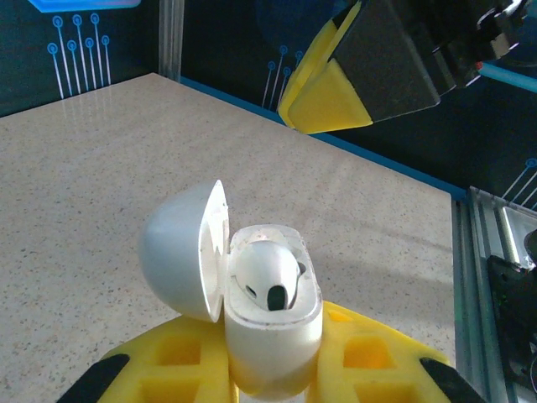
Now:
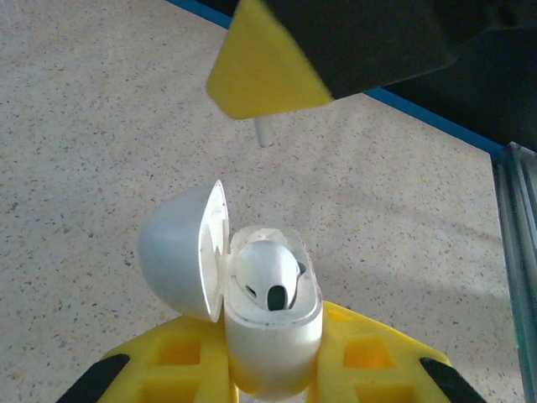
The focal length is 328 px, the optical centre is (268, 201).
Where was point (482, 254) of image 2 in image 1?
[435, 256]
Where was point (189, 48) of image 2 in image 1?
[224, 124]
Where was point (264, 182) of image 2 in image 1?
[274, 204]
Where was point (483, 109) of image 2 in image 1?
[444, 162]
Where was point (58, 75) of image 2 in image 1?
[142, 140]
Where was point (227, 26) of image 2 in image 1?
[250, 110]
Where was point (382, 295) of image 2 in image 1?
[353, 274]
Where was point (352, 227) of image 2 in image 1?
[334, 234]
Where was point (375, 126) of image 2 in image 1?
[357, 173]
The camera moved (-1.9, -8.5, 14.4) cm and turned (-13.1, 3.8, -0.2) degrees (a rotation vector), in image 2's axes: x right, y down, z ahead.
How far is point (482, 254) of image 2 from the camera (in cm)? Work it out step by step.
Same point in image 1: (435, 256)
Lens distortion: small
Without the rotation = (435, 256) rotated by (13.1, -3.8, 0.2) degrees = (407, 180)
Shift in x = 407 - 482 = -75 px
Pixels from centre = 407 - 268 = 139 px
Depth = (focal length × move right - pixels from centre × move ahead) / shift = (328 × (-1.9) - 139 × 14.4) / (-75) = (-623.2 - 2001.6) / (-75) = -2624.8 / (-75) = 35.0 cm
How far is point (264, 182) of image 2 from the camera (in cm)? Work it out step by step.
Same point in image 1: (274, 204)
Lens distortion: small
Without the rotation = (274, 204) rotated by (13.1, -3.8, 0.2) degrees = (252, 128)
Shift in y = 128 - 182 = -54 px
Pixels from centre = 128 - 201 = -73 px
Depth = (focal length × move down - pixels from centre × move ahead) / shift = (328 × (-8.5) - (-73) × 14.4) / (-54) = (-2788 - (-1051.2)) / (-54) = -1736.8 / (-54) = 32.2 cm
